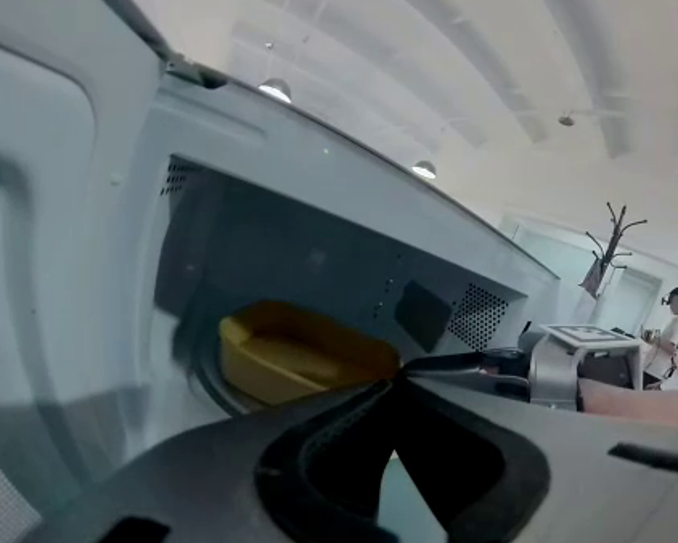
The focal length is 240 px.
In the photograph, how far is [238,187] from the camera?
0.324 meters

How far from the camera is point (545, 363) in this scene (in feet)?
0.367

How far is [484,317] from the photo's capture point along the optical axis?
0.232 m

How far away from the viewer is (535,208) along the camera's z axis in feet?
11.883

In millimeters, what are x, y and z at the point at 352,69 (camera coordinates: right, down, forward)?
(91, -3794, 3826)

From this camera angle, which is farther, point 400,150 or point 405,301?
point 400,150

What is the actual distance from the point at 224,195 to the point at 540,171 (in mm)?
5432

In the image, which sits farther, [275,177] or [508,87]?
[508,87]

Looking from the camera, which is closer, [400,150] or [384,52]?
[384,52]

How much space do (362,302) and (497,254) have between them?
30.0 centimetres

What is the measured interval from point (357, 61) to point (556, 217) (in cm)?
467.2

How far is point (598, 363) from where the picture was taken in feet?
0.318

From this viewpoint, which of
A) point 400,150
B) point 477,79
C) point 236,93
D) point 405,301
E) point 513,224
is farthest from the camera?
point 400,150

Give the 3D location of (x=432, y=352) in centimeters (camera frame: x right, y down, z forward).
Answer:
(11.6, 10.5, 28.6)

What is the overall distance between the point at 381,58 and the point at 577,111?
10.962ft

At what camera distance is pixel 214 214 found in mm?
322

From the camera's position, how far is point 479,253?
144mm

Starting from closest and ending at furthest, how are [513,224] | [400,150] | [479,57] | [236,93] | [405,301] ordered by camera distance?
[236,93]
[405,301]
[479,57]
[513,224]
[400,150]

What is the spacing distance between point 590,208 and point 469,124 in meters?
2.895

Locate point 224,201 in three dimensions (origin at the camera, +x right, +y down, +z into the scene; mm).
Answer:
(-159, -94, 325)

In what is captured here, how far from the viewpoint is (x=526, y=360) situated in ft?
0.473

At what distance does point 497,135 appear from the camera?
391.1 cm

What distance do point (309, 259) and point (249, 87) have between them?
0.314 metres
